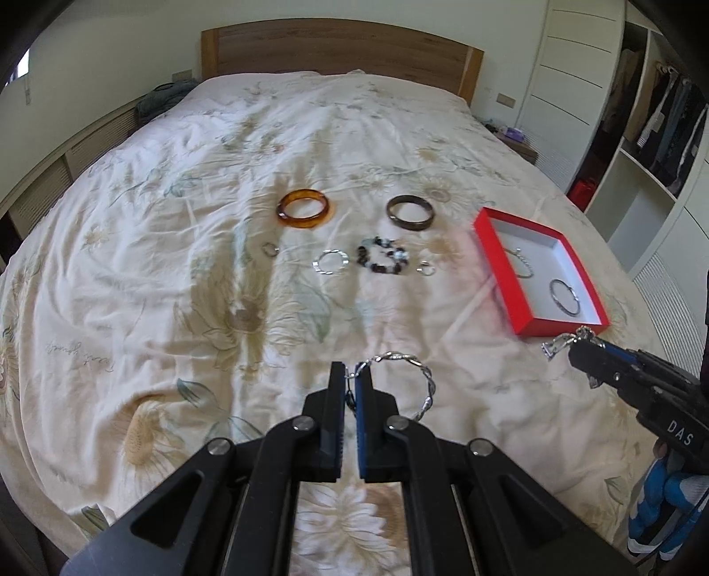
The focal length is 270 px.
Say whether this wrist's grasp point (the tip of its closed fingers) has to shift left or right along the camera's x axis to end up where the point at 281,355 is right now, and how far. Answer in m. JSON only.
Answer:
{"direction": "left", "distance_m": 0.064}

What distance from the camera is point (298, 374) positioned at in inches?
9.21

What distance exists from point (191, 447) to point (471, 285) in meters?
0.351

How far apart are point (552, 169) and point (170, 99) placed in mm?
2544

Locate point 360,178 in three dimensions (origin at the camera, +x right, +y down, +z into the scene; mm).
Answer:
(16, -214, 454)

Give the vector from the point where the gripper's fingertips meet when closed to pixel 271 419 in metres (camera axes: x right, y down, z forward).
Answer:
(-0.065, 0.066, 0.073)

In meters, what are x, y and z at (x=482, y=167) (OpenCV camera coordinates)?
(0.347, -0.346, 0.600)

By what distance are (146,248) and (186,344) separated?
0.171 meters

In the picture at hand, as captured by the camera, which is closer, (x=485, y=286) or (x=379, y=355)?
(x=379, y=355)

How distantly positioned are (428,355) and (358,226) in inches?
7.98

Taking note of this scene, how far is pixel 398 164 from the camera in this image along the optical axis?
51.8 centimetres

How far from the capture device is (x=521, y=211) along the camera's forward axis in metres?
0.473

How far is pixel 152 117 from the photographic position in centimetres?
108.8

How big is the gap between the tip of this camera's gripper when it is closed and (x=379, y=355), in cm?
13.4

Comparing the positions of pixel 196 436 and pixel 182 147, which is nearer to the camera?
pixel 196 436

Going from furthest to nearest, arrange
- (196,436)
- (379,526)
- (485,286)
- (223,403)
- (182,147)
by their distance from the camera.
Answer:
(182,147) > (485,286) > (223,403) > (196,436) > (379,526)

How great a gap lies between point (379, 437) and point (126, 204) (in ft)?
1.793

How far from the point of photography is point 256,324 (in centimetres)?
26.4

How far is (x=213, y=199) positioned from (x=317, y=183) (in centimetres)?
17.1

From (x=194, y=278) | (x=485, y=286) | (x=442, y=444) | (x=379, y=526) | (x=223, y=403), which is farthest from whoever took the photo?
(x=485, y=286)

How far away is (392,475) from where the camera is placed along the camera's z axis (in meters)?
0.067

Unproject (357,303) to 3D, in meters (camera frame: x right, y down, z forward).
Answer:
(0.007, 0.005, 0.295)

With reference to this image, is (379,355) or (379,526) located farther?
(379,355)

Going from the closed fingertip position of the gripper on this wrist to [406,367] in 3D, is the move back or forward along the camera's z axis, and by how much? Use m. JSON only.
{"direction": "forward", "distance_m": 0.113}

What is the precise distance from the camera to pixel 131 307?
0.755 ft

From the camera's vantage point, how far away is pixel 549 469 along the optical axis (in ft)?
0.584

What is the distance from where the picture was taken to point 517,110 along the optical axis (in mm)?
1485
